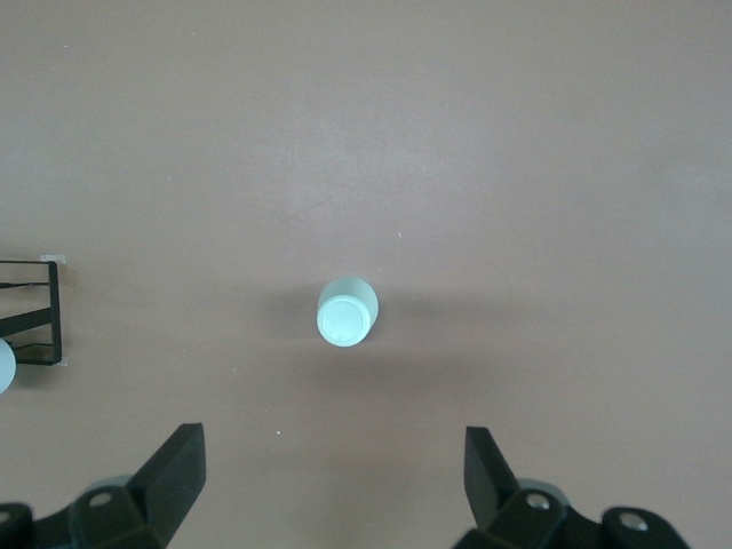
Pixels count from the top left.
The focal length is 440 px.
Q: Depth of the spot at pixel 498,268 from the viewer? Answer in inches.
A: About 21.5 in.
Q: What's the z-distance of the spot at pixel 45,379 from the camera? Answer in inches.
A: About 22.4 in.
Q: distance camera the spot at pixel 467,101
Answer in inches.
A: About 20.5 in.
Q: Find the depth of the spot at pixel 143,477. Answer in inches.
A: About 4.6 in.
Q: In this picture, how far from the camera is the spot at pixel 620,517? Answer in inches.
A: About 3.9 in.
